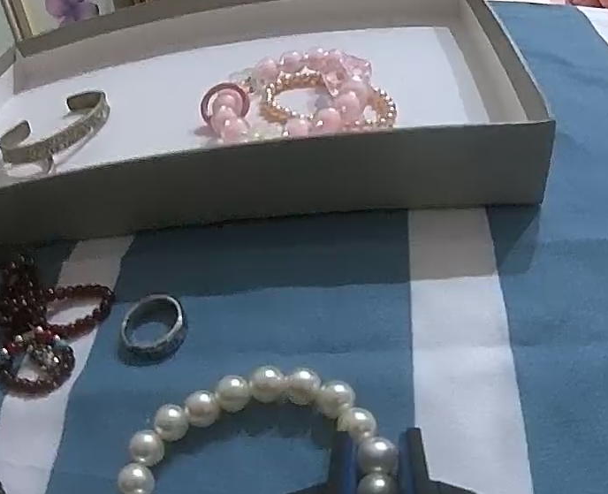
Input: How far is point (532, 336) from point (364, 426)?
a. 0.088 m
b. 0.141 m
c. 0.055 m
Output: c. 0.055 m
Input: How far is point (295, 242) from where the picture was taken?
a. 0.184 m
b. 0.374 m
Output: a. 0.184 m
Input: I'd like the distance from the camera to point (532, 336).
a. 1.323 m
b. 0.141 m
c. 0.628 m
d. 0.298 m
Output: b. 0.141 m
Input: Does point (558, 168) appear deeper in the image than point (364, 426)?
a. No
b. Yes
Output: b. Yes
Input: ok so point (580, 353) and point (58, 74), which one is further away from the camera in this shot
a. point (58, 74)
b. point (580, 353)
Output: a. point (58, 74)
